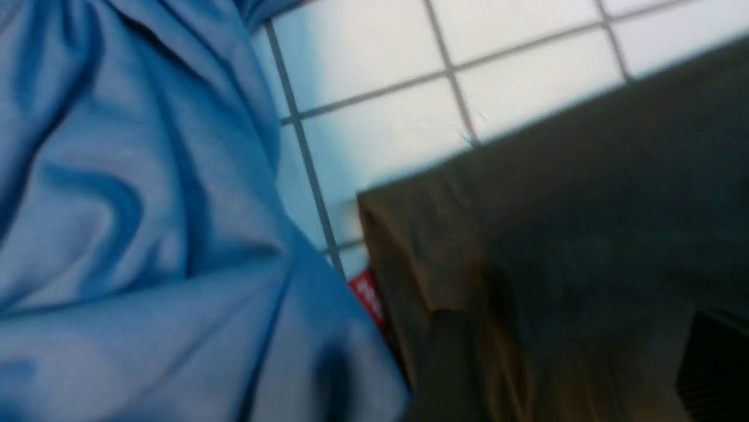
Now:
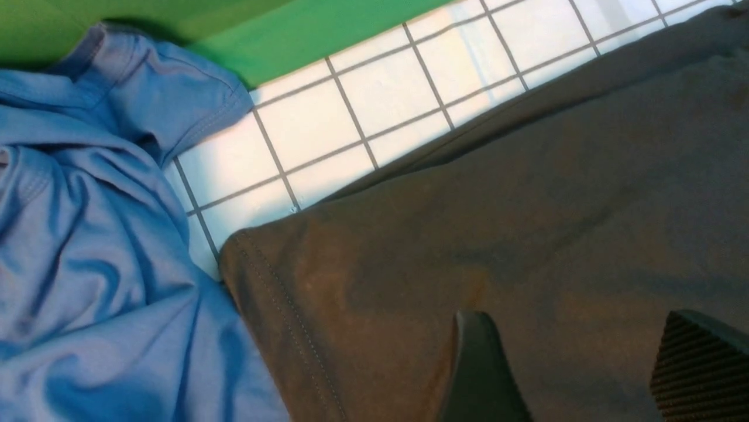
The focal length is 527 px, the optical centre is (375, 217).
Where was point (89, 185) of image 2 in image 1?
[106, 24]
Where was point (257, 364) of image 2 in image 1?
[377, 418]
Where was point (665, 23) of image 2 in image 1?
out of view
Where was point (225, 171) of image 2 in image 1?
[348, 54]
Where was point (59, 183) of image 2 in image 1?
[48, 9]
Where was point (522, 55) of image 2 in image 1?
out of view
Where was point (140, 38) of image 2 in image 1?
out of view
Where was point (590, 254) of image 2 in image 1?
out of view
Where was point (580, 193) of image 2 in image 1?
out of view
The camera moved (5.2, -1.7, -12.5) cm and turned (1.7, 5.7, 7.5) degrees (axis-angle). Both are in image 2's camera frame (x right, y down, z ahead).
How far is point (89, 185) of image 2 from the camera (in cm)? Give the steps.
In image 1: (106, 24)
Lens distortion: small
With the camera's turn undone = (106, 24) rotated by (-1.7, -5.7, -7.5) degrees = (16, 72)
Parallax in y = 72 - 185 = -113 px
Pixels from centre = 72 - 217 = -145 px
Depth = (focal length * move down - pixels from centre * move ahead) / parallax = (527 * (-1.7) - (-145) * (-12.5)) / (-113) = (-895.9 - 1812.5) / (-113) = -2708.4 / (-113) = 24.0 cm
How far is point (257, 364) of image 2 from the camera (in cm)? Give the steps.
In image 1: (377, 418)
Lens distortion: small
With the camera's turn undone = (377, 418) rotated by (-1.7, -5.7, -7.5) degrees = (352, 438)
Parallax in x = 352 - 257 = 95 px
Pixels from centre = 352 - 375 = -23 px
Depth = (focal length * move right - pixels from centre * move ahead) / parallax = (527 * 5.2 - (-23) * (-12.5)) / 95 = (2740.4 - 287.5) / 95 = 2452.9 / 95 = 25.8 cm
